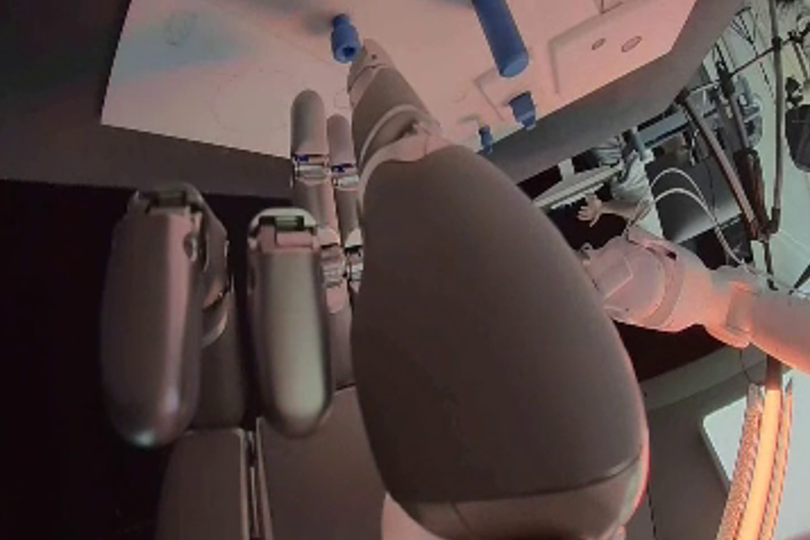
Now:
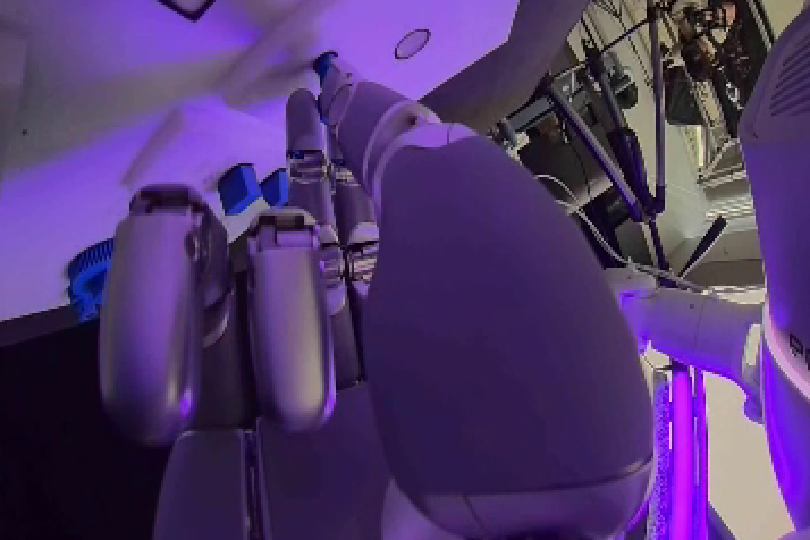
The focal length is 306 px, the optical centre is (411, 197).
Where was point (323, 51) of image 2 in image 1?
[600, 38]
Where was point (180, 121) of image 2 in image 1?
[530, 53]
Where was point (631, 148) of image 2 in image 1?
[753, 169]
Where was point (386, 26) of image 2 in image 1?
[626, 32]
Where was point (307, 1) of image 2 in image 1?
[608, 14]
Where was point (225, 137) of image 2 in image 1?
[536, 71]
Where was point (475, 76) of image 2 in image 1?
[643, 75]
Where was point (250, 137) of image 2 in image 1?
[543, 76]
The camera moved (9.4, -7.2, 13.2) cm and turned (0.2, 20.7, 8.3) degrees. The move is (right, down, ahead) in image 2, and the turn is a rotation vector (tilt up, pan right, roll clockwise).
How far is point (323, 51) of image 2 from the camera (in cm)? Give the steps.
Match in image 1: (600, 38)
Lens distortion: too large to triangulate
Depth ~ 12.4 cm
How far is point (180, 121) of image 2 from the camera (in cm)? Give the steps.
Match in image 1: (530, 53)
Lens distortion: too large to triangulate
Depth ~ 10.7 cm
